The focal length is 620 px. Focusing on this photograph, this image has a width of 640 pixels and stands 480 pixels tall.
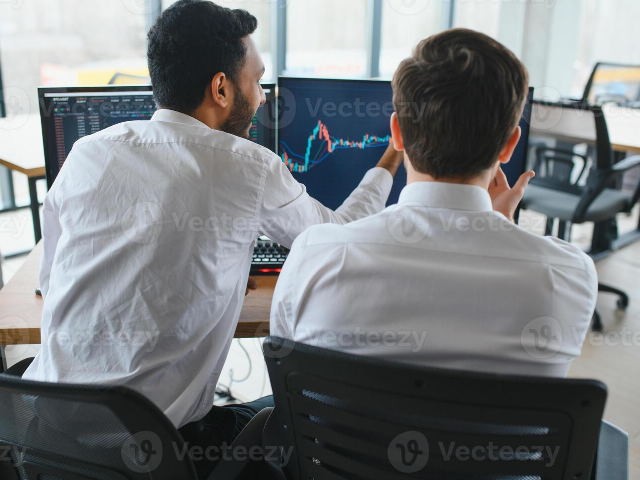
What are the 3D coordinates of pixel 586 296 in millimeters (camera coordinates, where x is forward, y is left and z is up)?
(952, -405, -86)

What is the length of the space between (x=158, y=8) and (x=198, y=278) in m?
4.14

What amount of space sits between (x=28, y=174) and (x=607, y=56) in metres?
7.00

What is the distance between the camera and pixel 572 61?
6.77 m

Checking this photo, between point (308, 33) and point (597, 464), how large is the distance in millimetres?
5578

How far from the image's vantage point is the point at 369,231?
962 millimetres

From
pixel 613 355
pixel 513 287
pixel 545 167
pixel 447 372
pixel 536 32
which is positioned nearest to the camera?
pixel 447 372

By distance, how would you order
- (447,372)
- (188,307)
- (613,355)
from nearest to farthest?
(447,372), (188,307), (613,355)

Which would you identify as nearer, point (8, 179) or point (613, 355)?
point (613, 355)

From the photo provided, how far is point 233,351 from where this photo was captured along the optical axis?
2.73 metres

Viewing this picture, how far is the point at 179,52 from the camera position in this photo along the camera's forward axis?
1.28 meters

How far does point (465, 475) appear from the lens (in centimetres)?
87

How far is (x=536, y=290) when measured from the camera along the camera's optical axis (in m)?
0.90

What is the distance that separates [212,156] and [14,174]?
3.81m

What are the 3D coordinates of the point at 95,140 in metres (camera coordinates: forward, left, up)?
(1.25, 0.45, 0.20)

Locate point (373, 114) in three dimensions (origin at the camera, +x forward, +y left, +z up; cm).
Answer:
(178, -15, 36)

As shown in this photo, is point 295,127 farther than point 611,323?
No

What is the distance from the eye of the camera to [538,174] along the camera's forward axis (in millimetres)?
3831

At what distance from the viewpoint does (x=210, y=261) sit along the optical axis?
3.89 feet

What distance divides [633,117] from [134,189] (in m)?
3.75

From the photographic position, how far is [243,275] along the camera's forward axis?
1.32 metres

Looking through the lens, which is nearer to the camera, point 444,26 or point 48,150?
point 48,150

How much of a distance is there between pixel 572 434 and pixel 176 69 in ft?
3.26
